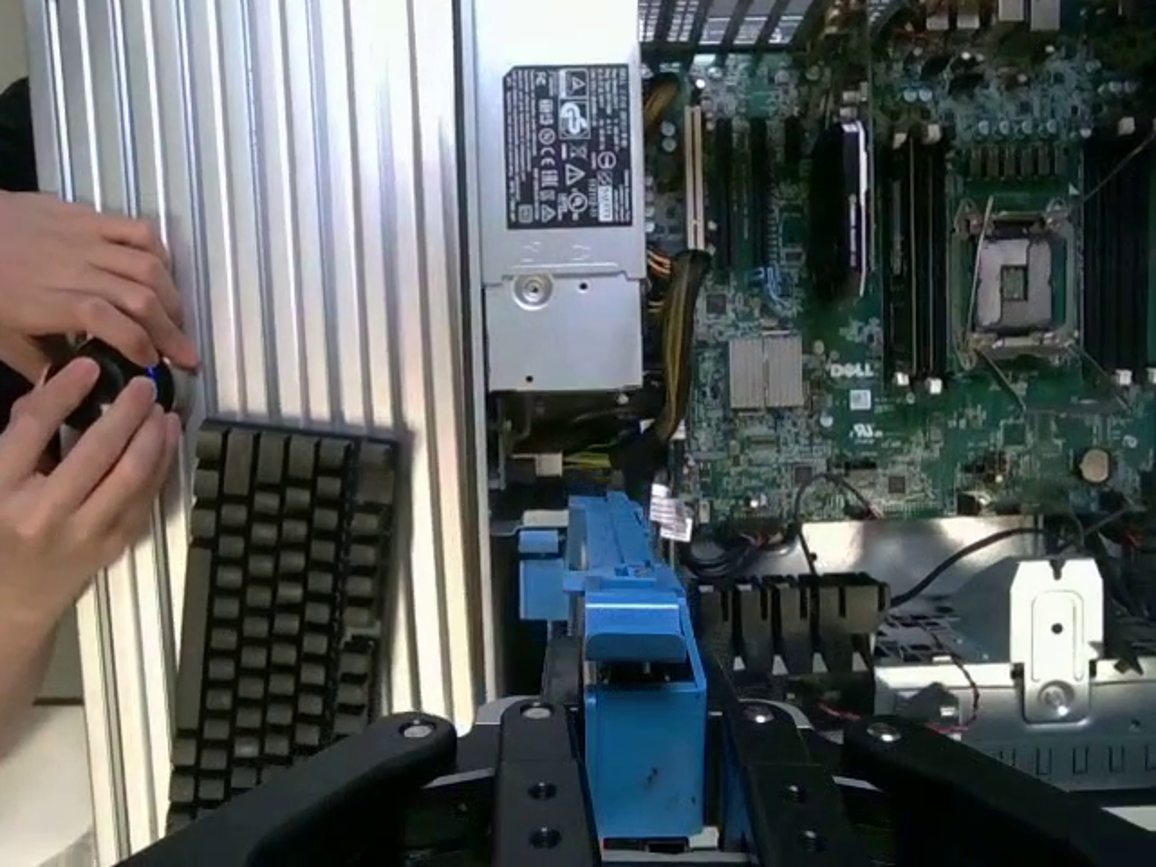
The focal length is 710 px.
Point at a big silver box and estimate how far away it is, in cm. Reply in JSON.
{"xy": [564, 302], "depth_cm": 28.8}
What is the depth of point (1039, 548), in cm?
44.7
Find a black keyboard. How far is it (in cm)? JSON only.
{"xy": [291, 522], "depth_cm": 42.8}
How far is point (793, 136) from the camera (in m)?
0.425
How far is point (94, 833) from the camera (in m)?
0.477
